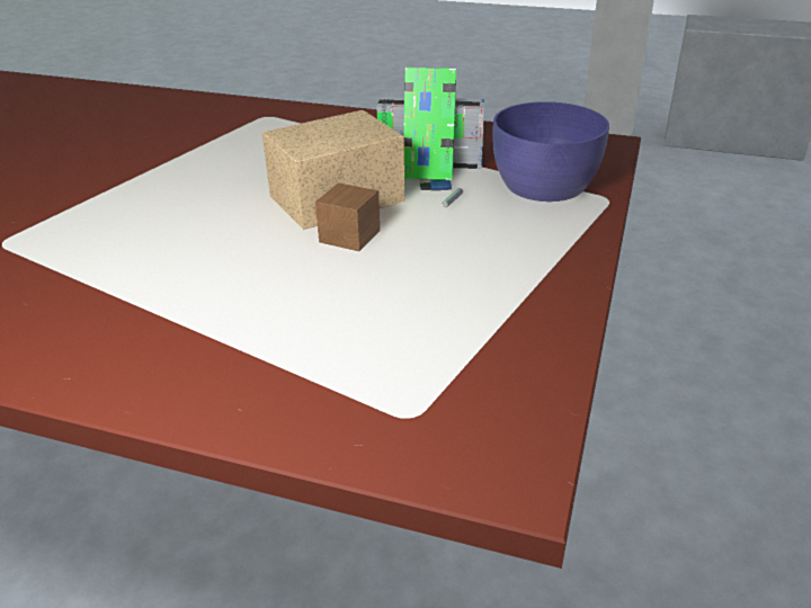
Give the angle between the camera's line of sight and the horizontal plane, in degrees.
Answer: ~35°
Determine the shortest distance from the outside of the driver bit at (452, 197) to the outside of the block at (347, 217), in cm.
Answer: ~9 centimetres
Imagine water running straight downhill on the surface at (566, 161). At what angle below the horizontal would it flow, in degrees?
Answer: ~86°
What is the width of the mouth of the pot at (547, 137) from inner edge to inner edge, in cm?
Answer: ~13 centimetres
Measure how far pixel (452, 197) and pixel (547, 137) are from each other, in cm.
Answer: ~16 centimetres
